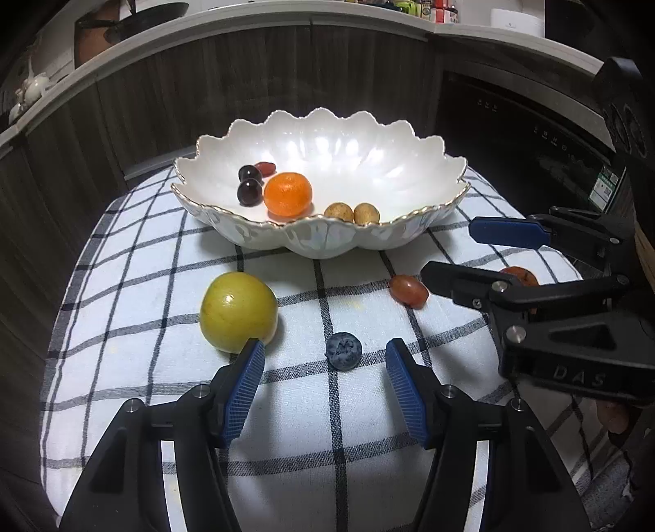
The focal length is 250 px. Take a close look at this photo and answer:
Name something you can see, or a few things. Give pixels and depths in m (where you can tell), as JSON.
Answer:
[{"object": "white scalloped bowl", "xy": [409, 229], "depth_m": 0.150}, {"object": "blueberry", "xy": [343, 351], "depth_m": 0.137}, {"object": "tangerine", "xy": [287, 199], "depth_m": 0.208}, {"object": "dark oven", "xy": [524, 135]}, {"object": "checked cloth", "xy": [135, 327], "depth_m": 0.153}, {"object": "green-yellow fruit", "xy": [238, 312], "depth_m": 0.123}]

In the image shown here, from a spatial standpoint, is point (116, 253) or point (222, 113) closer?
point (116, 253)

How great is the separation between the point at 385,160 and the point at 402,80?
0.534m

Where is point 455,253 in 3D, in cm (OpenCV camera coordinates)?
(12.0, -2.4, 20.8)

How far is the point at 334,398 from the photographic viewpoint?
130 mm

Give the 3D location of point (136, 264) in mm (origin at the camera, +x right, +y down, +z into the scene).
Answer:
(-184, -14, 196)

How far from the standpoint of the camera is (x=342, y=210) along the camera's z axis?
7.83 inches

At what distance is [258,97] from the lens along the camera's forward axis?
0.518 metres

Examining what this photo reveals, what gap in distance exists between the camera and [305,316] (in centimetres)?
16.8

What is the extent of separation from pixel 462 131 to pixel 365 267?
0.660 m

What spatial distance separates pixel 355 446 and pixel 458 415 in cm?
7.3

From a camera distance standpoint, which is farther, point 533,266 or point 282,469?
point 533,266

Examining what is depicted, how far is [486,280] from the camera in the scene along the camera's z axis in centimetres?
9.1

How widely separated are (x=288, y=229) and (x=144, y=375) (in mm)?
138

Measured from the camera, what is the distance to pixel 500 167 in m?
0.479

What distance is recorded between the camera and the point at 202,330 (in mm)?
126

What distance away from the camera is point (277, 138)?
30.1 centimetres

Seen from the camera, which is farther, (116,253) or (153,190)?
(153,190)
